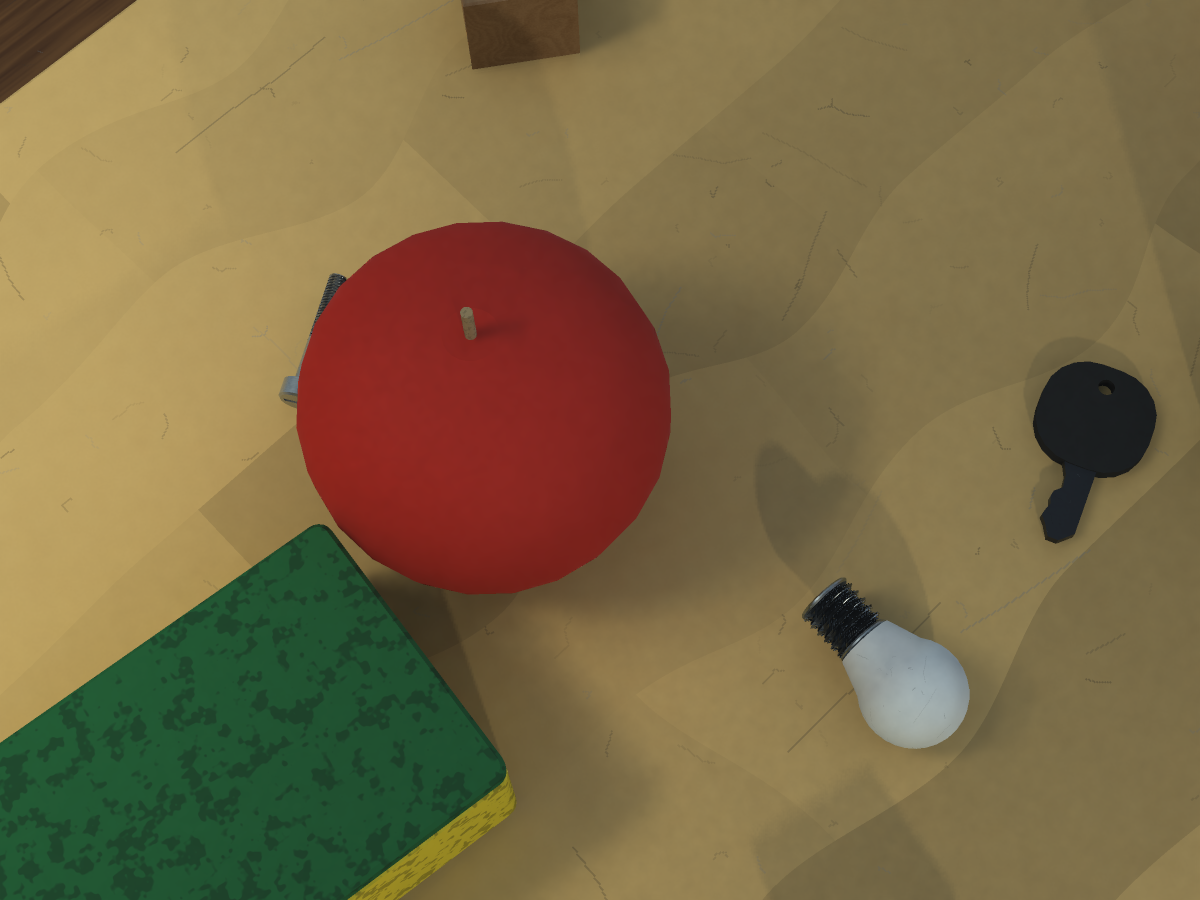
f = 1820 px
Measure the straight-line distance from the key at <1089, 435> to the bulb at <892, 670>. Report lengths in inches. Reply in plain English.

About 3.3 in, straight-line.

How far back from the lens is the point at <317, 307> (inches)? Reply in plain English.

I'd estimate 18.0 in.

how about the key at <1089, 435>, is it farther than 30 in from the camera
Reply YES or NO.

NO

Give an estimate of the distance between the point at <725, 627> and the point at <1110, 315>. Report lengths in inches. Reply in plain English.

5.0 in or so.

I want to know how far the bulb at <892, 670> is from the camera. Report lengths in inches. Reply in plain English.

15.7 in or so.

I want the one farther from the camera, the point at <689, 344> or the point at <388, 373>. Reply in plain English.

The point at <689, 344> is deeper.

